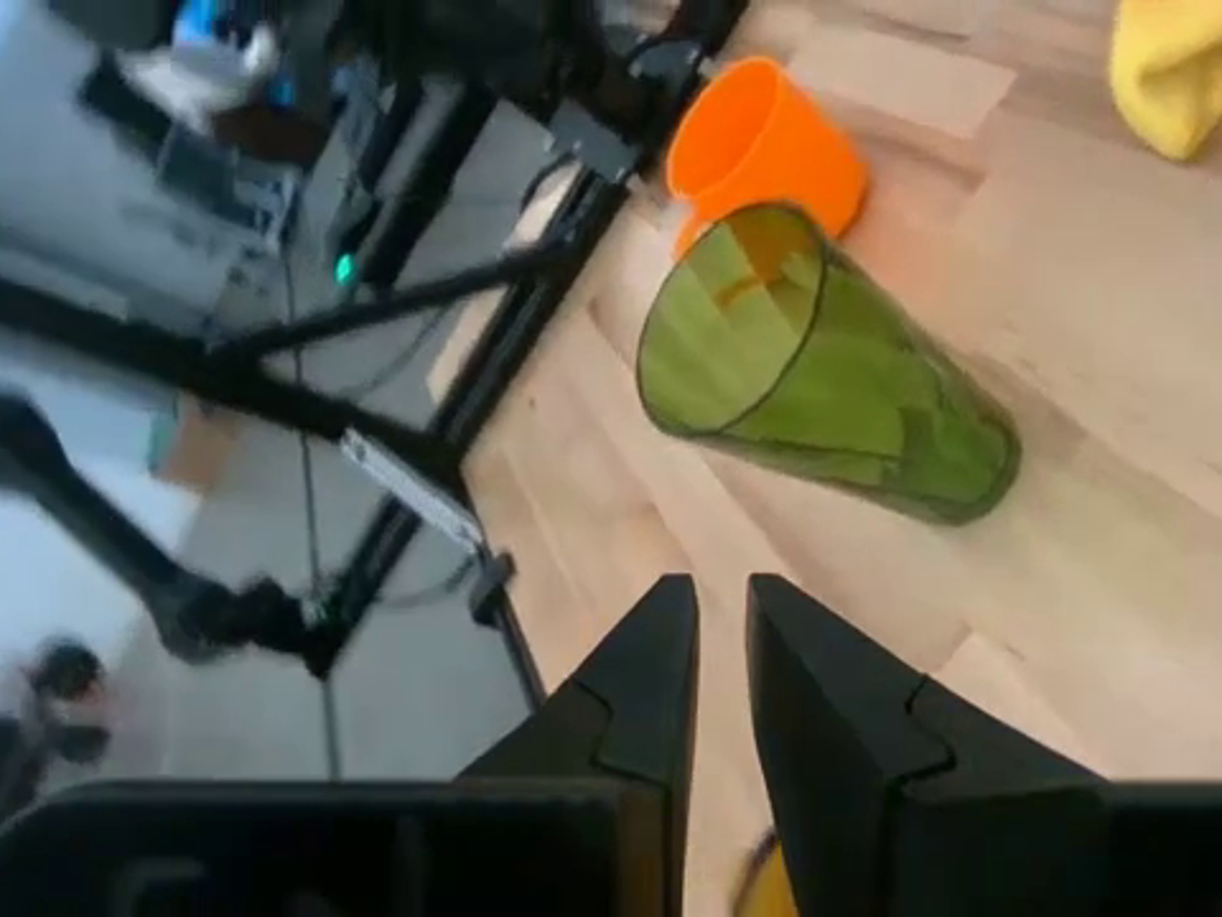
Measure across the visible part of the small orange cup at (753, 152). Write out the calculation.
Real span ≈ 10.4 cm
Opposite edges: (668, 165), (849, 139)
Apparent span = sqrt((849 - 668)^2 + (165 - 139)^2) = 183 px
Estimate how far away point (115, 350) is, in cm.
60.8
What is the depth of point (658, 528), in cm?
52.4
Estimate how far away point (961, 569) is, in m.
0.360
